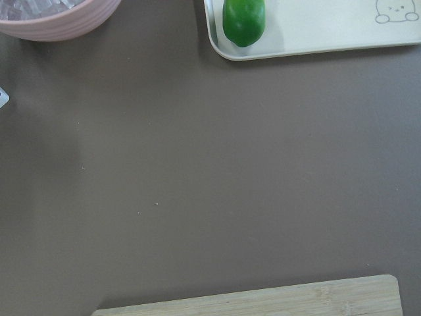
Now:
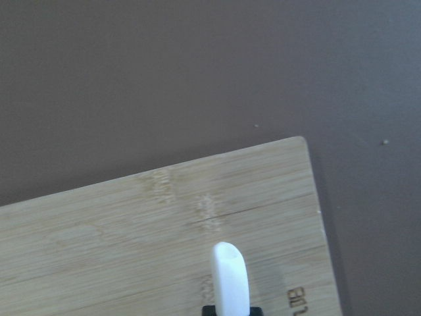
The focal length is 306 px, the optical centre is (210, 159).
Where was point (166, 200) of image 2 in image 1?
[326, 303]
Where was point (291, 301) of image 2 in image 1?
out of view
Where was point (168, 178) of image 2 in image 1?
[328, 291]
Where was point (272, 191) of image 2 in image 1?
[379, 305]
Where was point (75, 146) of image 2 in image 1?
[275, 264]
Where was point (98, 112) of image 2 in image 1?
[288, 247]
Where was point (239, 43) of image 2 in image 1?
[362, 219]
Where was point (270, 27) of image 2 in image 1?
[378, 213]
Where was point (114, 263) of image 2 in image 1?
out of view
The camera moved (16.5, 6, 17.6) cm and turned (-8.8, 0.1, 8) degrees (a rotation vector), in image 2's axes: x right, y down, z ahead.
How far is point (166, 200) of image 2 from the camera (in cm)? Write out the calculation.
Match in image 1: (326, 303)
Lens distortion: small
Corrected for the turn = (326, 303) rotated by (8.8, -0.1, -8) degrees = (334, 233)
Shift in x = 334 − 166 = 168 px
Pixels from centre = 334 − 210 = 124 px
Depth = (focal length × move right − pixels from centre × move ahead) / shift = (306 × 16.5 − 124 × 17.6) / 168 = (5049 − 2182.4) / 168 = 2866.6 / 168 = 17.1 cm
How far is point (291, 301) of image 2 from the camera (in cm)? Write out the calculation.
Match in image 1: out of view, so can't triangulate
Estimated depth ≈ 17.3 cm
